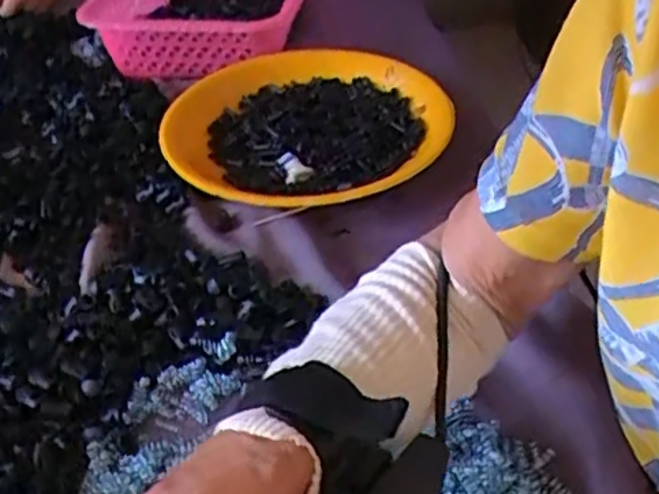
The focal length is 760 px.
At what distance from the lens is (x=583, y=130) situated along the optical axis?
0.964ft

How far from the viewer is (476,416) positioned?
1.442ft

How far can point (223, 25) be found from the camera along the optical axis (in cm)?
70.8

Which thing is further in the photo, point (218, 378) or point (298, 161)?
point (298, 161)

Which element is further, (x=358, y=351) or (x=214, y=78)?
(x=214, y=78)

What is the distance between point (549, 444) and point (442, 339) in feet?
0.395

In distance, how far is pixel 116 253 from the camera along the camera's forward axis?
0.576 meters

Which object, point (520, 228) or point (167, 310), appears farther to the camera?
point (167, 310)

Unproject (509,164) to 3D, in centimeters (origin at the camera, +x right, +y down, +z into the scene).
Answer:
(7.7, -3.5, 32.8)

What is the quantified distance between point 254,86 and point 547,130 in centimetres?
46.3

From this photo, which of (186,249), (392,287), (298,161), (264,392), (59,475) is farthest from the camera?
(298,161)

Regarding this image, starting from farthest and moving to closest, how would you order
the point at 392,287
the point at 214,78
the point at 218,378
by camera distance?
the point at 214,78
the point at 218,378
the point at 392,287

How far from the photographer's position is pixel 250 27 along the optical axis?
28.08 inches

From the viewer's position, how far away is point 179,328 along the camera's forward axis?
502 mm

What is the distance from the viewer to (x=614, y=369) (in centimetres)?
36.5

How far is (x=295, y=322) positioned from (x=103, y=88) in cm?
36.8

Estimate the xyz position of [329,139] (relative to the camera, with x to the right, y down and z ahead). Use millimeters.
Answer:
(0, -92, 651)

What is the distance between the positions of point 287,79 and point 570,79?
47.0cm

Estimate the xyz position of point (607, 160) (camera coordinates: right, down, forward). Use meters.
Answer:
(0.107, -0.033, 0.295)

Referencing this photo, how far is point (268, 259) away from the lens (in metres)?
0.560

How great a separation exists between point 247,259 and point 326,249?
0.064m

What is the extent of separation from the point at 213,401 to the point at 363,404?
195mm

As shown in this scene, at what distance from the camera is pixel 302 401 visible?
305 millimetres
